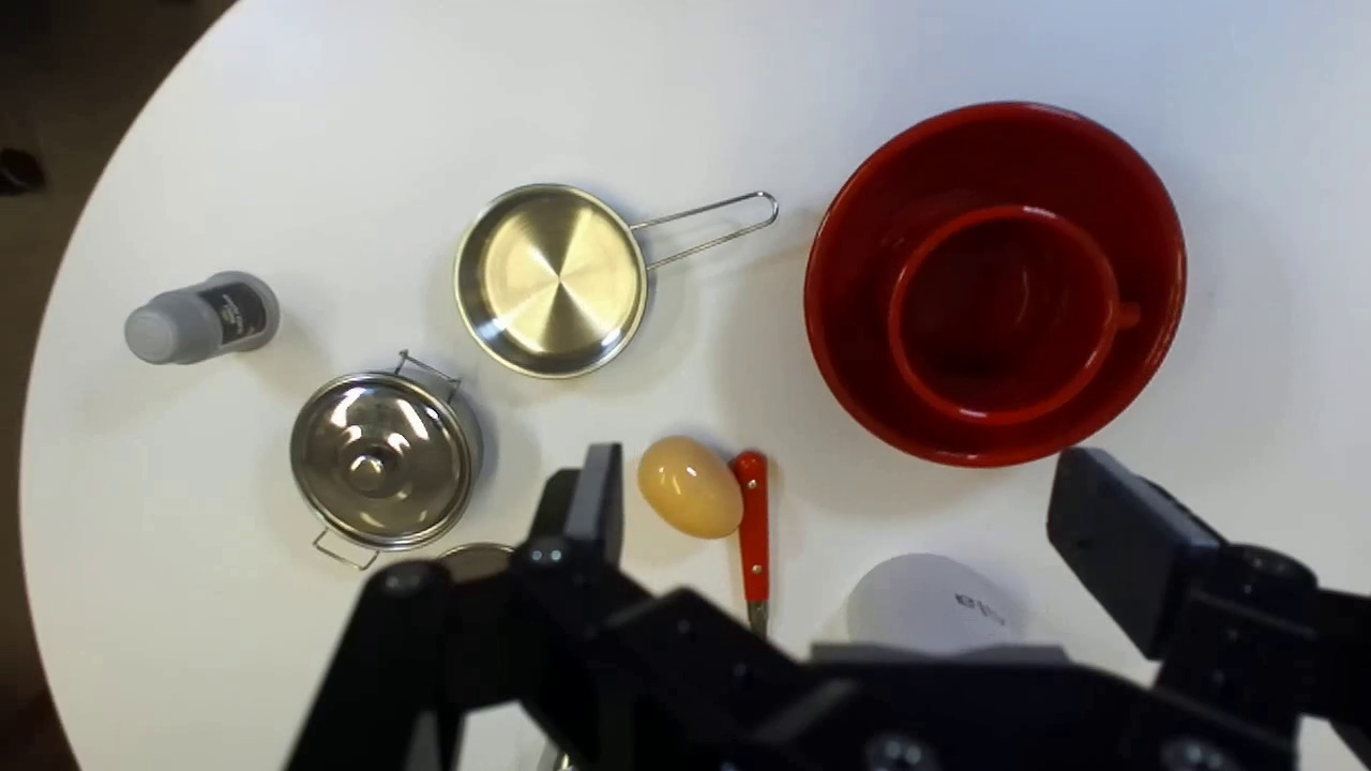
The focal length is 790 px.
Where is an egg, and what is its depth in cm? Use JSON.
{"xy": [692, 486], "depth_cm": 40.5}
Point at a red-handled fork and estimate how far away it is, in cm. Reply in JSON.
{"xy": [753, 525], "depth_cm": 43.5}
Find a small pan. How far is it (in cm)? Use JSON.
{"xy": [558, 281], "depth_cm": 41.2}
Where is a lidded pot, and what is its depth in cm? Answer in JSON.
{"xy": [379, 459], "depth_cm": 41.5}
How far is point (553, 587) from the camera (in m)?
0.11
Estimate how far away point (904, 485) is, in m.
0.43
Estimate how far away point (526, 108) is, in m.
0.40
